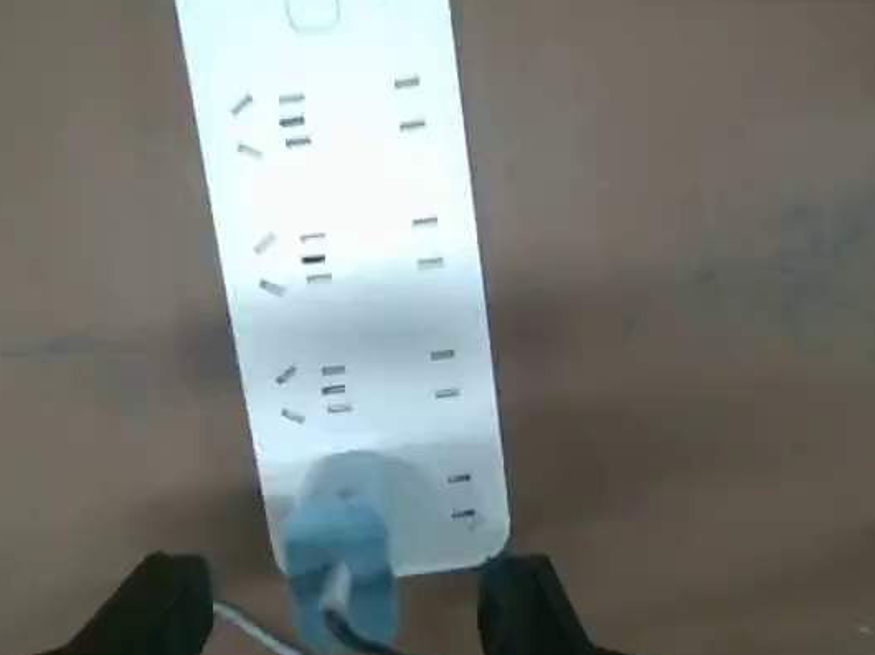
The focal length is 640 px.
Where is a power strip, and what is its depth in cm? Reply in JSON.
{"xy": [352, 306], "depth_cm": 20.2}
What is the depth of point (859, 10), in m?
0.21
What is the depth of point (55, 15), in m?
0.21
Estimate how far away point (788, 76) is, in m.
0.21
